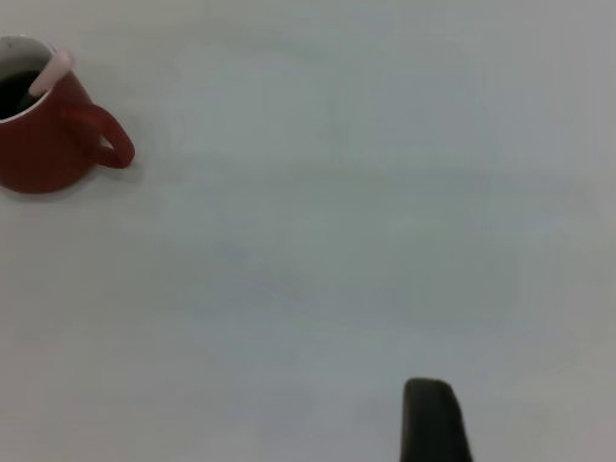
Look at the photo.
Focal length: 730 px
depth to point <462, 256>: 0.540 m
depth to point <129, 121>: 0.604 m
depth to point <125, 46>: 0.641 m
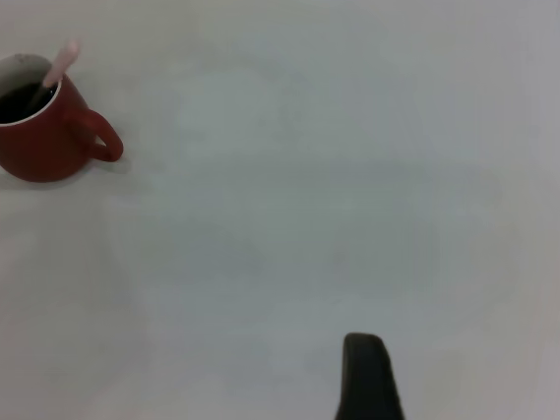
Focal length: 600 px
depth to point <496, 147>: 0.588 m
depth to point <532, 380>: 0.482 m
depth to point <212, 398>: 0.470 m
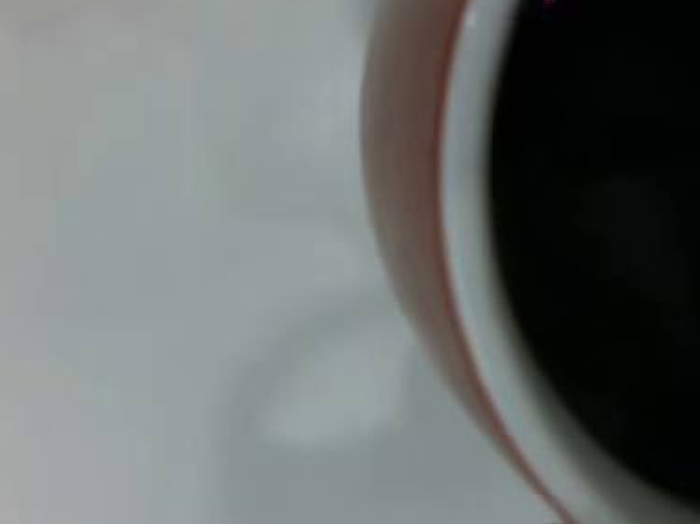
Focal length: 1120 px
depth to point <375, 449>: 0.198 m
depth to point <193, 97>: 0.189 m
depth to point <130, 119>: 0.190 m
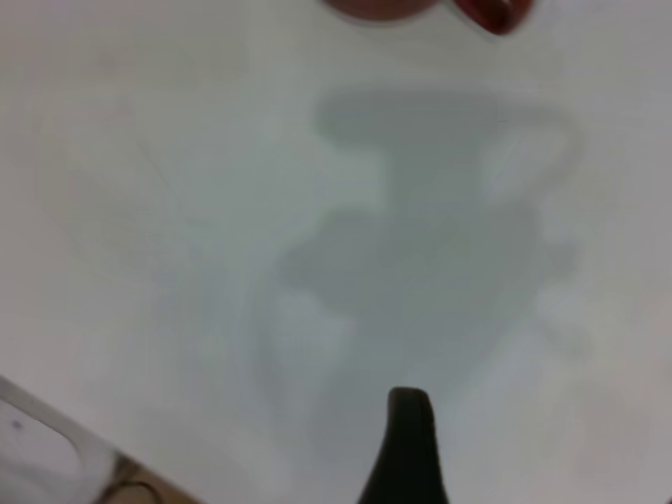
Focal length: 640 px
depth to point <140, 479>: 0.382 m
depth to point <248, 268>: 0.362 m
depth to point <91, 65>: 0.338 m
